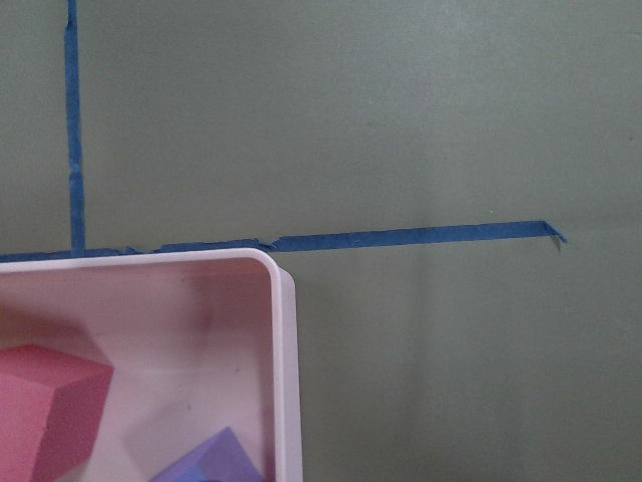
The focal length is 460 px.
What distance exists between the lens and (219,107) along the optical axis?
317 mm

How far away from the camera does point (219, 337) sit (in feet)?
1.002

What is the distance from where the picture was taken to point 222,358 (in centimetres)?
30.4

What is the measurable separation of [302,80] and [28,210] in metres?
0.211

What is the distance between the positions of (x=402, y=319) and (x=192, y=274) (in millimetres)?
142

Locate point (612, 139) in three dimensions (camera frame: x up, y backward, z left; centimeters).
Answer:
(6.3, -29.2, -18.3)

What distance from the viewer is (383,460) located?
29.5 cm

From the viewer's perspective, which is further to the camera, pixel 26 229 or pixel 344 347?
pixel 26 229

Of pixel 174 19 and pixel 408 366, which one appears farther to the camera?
pixel 174 19

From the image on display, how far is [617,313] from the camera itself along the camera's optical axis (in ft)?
0.941

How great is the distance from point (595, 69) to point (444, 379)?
0.220 m

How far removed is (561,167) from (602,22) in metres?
0.098

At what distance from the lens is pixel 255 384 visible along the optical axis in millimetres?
302

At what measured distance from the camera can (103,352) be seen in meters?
0.312

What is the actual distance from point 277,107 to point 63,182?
0.158 meters

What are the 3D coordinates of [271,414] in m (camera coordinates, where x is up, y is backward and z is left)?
(-0.113, -0.300, 0.033)

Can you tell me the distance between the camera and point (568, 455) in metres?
0.285

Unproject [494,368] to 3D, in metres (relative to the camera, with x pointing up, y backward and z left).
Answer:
(-0.081, -0.292, -0.108)

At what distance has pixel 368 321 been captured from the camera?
11.82 inches

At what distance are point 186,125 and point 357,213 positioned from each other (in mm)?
132

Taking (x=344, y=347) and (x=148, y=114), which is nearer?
(x=344, y=347)
